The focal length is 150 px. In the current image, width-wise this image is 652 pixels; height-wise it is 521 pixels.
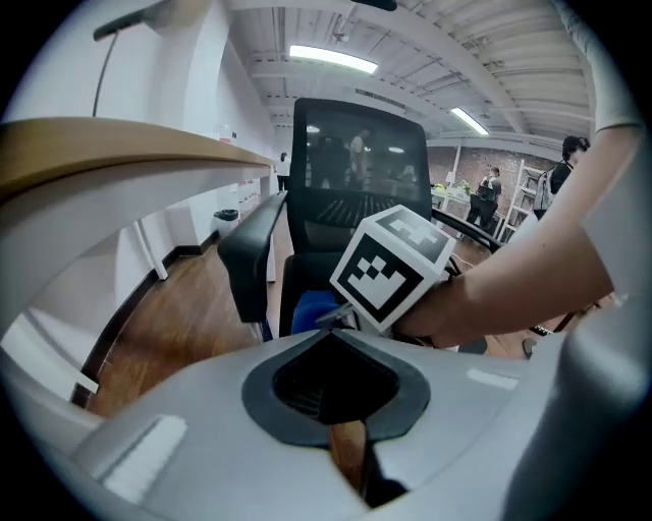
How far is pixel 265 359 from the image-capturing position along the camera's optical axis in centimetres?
6.8

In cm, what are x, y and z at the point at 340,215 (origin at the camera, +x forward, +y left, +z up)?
(46.0, -4.3, 12.6)

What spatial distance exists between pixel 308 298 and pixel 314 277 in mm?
155

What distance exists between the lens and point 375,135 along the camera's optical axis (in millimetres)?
423

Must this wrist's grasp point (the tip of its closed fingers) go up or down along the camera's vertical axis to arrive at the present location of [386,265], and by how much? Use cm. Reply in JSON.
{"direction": "up", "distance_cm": 4.7}

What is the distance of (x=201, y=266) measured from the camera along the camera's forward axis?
3.491ft

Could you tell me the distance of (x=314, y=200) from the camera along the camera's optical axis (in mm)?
417

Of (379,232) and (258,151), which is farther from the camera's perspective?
(258,151)

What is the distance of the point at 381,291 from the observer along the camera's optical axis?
0.105 m

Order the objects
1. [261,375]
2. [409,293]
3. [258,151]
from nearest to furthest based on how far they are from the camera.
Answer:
[261,375] → [409,293] → [258,151]

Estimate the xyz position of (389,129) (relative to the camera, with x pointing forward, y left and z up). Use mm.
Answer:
(425, -221, 445)

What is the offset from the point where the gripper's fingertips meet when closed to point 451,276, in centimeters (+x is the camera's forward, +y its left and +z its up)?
(0.1, -10.0, 3.6)

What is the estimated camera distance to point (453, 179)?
2.072m

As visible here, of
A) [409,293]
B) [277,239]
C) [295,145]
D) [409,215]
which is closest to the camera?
[409,293]

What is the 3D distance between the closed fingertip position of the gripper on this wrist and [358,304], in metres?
0.025

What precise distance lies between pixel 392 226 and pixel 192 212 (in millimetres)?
1508

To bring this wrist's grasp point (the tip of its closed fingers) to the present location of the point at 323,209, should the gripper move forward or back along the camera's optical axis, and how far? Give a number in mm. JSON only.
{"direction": "forward", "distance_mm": 324}

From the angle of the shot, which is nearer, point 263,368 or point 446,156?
point 263,368

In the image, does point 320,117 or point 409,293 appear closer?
point 409,293

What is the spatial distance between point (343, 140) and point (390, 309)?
502mm

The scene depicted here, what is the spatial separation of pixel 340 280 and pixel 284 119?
583.4 centimetres

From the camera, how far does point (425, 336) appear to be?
0.116m

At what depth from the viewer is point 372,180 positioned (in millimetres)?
448

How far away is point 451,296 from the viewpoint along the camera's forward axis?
0.326 feet

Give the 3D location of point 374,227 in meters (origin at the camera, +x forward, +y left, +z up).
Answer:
(0.102, -0.033, 0.020)

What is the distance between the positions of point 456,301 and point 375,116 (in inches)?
24.44

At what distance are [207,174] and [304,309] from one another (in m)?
0.258
